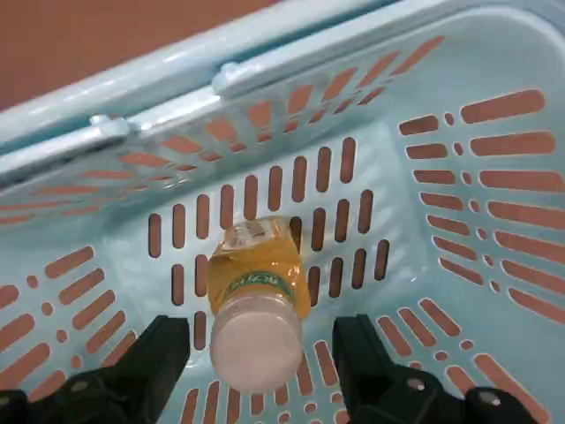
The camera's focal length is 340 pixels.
### Estimate the camera's range to the spot at pixel (70, 360).
A. 79.3 cm
B. 21.1 cm
C. 40.9 cm
D. 153.8 cm
B

### Is the spot at pixel (551, 223) further back in the scene than the spot at pixel (279, 87)?
A. No
B. Yes
B

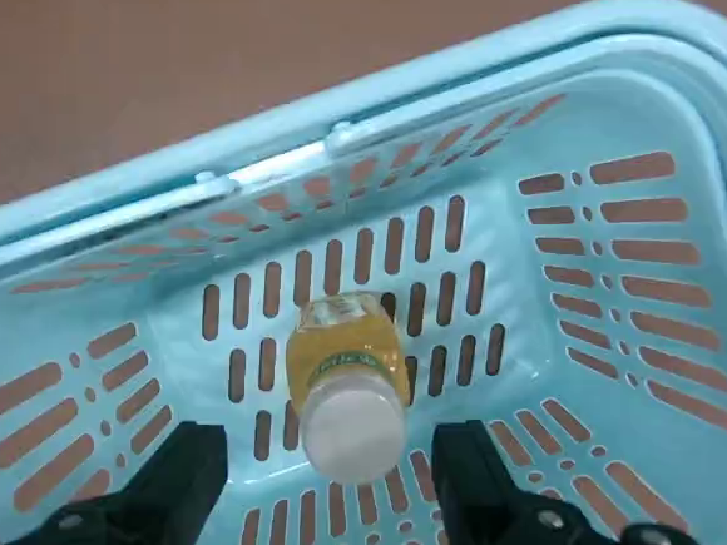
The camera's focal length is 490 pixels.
### Estimate the camera's range to the spot at pixel (188, 85).
A. 136.7 cm
B. 65.2 cm
C. 31.1 cm
C

### Is the spot at pixel (39, 365) further back in the scene than the spot at pixel (236, 390)?
A. Yes
B. No
B

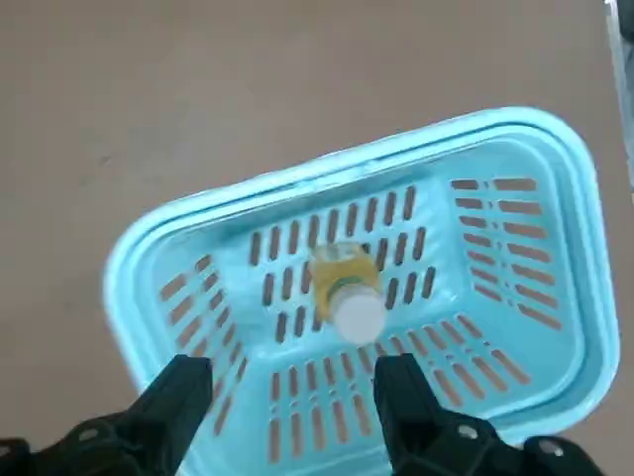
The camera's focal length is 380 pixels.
### Estimate the camera's range to the spot at pixel (257, 417).
A. 19.3 cm
B. 34.5 cm
C. 10.8 cm
B

